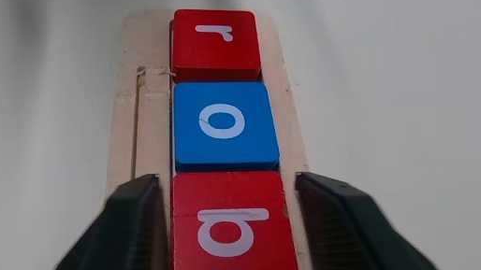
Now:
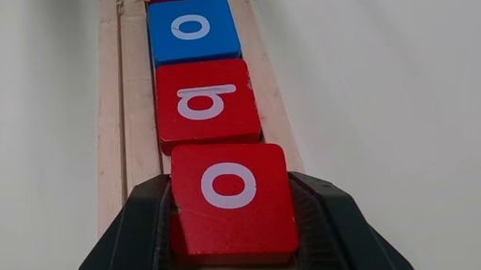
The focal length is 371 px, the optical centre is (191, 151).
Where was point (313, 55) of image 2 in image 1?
[357, 151]
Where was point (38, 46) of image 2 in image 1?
[45, 103]
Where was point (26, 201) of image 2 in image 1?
out of view
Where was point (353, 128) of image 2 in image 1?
hidden
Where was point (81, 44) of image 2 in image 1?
[93, 106]
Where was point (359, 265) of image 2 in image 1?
on the gripper
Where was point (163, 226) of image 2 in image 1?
on the gripper
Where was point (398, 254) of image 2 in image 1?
on the gripper
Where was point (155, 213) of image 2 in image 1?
on the gripper
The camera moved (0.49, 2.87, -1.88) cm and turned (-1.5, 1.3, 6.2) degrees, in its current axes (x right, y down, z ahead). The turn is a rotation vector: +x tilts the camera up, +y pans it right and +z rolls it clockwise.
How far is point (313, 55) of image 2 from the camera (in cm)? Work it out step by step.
In image 1: (357, 151)
Lens distortion: small
Corrected for the turn = (357, 151) rotated by (1.5, -1.3, -6.2) degrees = (346, 124)
Shift in y = 124 - 55 = 69 px
Pixels from centre = 124 - 151 = -27 px
Depth = (focal length * move down - pixels from centre * move ahead) / shift = (371 * 2.87 - (-27) * (-1.88)) / 69 = (1064.77 - 50.76) / 69 = 1014.01 / 69 = 14.7 cm
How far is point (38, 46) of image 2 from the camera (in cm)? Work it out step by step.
In image 1: (45, 103)
Lens distortion: small
Corrected for the turn = (45, 103) rotated by (1.5, -1.3, -6.2) degrees = (30, 109)
Shift in y = 109 - 46 = 63 px
Pixels from centre = 109 - 151 = -42 px
Depth = (focal length * move down - pixels from centre * move ahead) / shift = (371 * 2.87 - (-42) * (-1.88)) / 63 = (1064.77 - 78.96) / 63 = 985.81 / 63 = 15.6 cm
